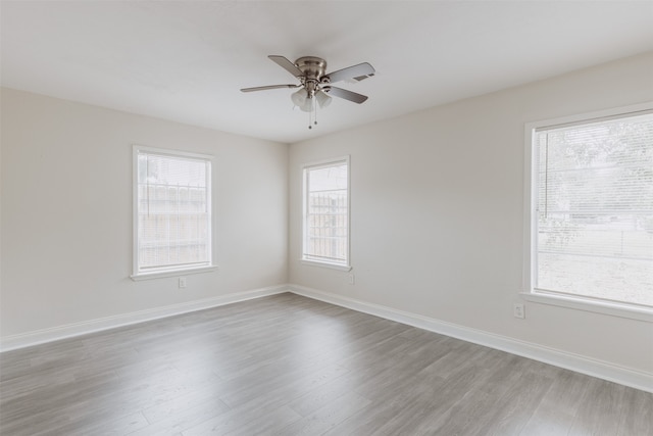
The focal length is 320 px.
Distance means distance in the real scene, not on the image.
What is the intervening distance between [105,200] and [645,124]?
17.0 feet

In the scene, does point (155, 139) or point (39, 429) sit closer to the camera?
point (39, 429)

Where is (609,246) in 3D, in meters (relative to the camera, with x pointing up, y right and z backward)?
(-0.23, 2.32, -2.59)

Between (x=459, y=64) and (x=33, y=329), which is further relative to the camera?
(x=33, y=329)

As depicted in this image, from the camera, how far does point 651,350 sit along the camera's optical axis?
2359mm

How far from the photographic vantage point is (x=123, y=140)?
379 centimetres

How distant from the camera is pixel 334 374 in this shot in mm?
2611

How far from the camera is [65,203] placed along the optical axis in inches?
134

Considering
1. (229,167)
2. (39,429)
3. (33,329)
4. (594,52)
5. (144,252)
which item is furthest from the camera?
(229,167)

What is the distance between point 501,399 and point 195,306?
3.72 meters

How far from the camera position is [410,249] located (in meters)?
3.85

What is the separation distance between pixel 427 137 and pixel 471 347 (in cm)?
231

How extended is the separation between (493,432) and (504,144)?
7.99 ft

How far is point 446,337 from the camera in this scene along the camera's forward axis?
135 inches

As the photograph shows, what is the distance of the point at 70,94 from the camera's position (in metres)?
3.24

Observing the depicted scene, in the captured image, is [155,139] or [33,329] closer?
[33,329]

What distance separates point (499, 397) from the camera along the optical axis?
7.51ft

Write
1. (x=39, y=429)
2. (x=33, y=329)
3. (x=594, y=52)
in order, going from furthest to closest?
(x=33, y=329) > (x=594, y=52) > (x=39, y=429)

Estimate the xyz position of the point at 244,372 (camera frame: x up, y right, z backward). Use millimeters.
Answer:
(-1288, -686, -2641)

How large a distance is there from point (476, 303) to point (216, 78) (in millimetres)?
3367

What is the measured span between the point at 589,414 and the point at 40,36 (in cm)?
452

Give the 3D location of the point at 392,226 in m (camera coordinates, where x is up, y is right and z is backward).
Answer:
(-0.10, 0.84, -4.05)

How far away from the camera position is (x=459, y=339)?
3.36m
